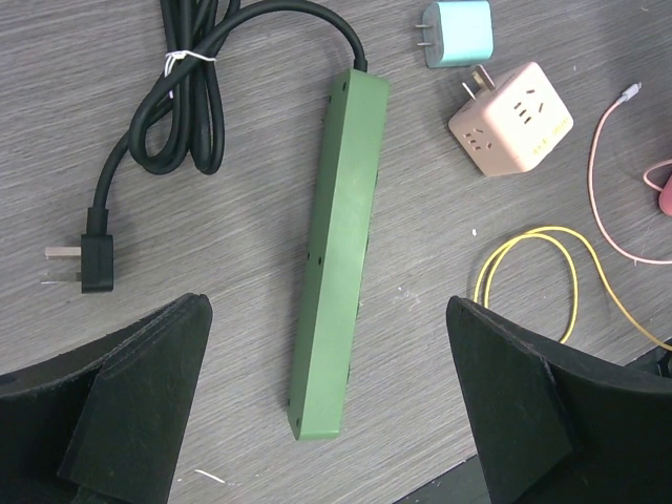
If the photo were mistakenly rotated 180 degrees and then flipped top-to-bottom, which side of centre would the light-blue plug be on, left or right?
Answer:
left
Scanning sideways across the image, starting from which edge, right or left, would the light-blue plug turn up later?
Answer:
left
